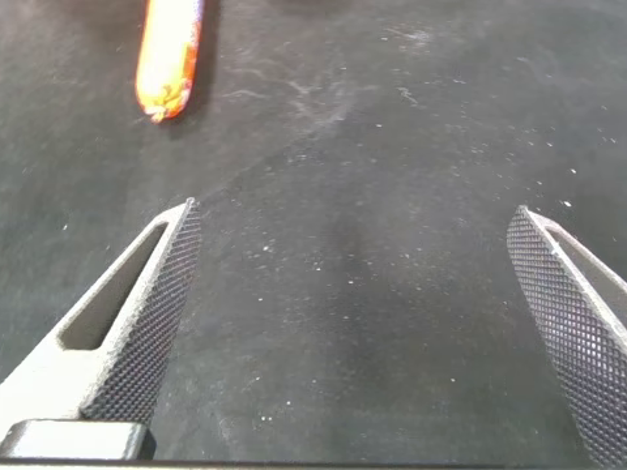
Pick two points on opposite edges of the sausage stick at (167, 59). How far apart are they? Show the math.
Real size ≈ 3.1 cm
Edge pixels: (138, 55), (196, 63)
Size in pixels = √((196 - 138)² + (63 - 55)²) = 59 px
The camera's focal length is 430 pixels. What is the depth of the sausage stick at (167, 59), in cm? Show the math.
Distance = focal length × real size / size in pixels = 430 × 3.1 / 59 = 22.6 cm
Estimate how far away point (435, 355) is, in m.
0.196
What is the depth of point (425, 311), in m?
0.202
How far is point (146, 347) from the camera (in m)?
0.092
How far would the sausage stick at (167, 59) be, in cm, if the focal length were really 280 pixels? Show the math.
Distance = focal length × real size / size in pixels = 280 × 3.1 / 59 = 14.7 cm
